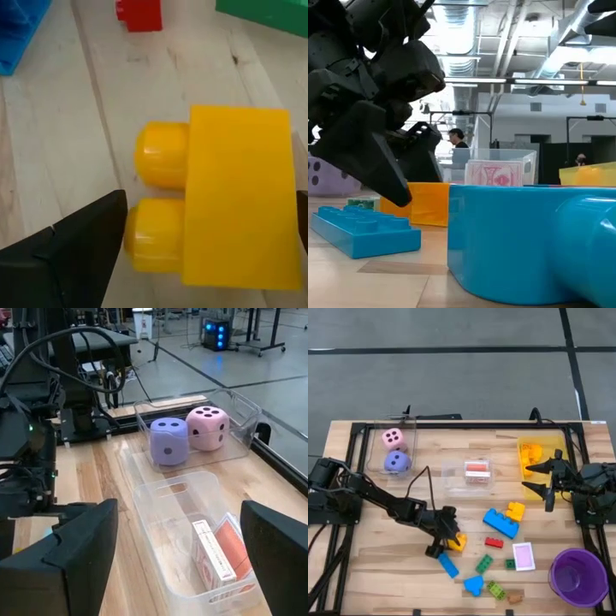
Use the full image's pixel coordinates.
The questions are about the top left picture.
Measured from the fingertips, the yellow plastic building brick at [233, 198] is 17 mm away.
